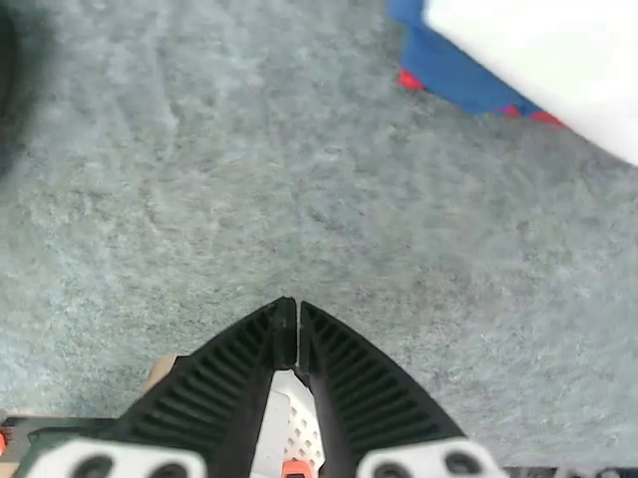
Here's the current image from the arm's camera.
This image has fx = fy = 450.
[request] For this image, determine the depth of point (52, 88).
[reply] 7.3 in
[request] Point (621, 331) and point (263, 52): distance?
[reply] 8.7 in
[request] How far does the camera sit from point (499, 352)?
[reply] 9.5 in
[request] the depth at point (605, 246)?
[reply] 8.2 in
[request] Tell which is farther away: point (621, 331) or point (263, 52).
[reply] point (621, 331)
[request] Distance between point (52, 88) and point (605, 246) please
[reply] 9.9 in
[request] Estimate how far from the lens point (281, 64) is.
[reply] 7.0 in
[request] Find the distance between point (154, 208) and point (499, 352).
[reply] 7.5 in
